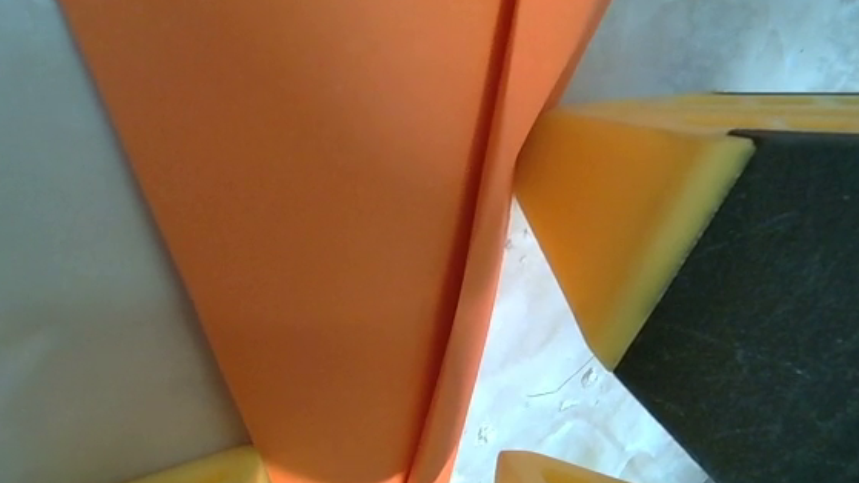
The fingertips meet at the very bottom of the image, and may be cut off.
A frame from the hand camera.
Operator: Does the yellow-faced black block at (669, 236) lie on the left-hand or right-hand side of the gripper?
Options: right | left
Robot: right
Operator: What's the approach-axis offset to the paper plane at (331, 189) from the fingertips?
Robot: 0.3 in
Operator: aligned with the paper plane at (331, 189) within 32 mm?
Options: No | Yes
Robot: No
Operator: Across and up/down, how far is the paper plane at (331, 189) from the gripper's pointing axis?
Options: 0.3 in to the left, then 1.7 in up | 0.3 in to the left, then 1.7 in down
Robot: 0.3 in to the left, then 1.7 in up
